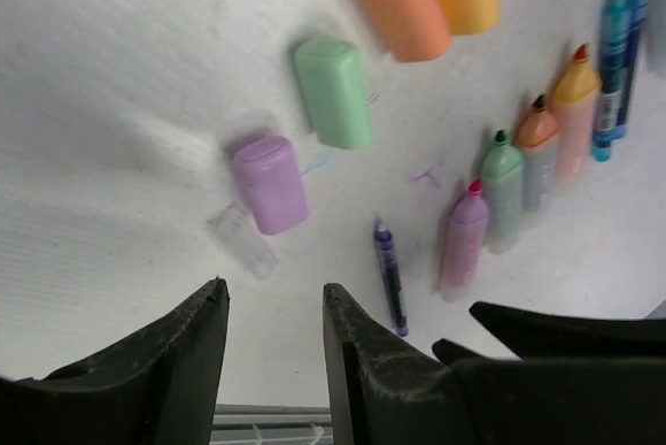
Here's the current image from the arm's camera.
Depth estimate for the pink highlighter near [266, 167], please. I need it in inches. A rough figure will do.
7 inches

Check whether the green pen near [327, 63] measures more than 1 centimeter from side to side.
yes

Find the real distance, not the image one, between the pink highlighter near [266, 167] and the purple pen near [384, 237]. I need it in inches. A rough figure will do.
4 inches

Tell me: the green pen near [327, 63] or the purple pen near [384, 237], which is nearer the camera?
the green pen

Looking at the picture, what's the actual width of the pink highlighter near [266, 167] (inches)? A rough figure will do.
1 inch

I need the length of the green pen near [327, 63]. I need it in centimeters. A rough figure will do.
4 centimeters

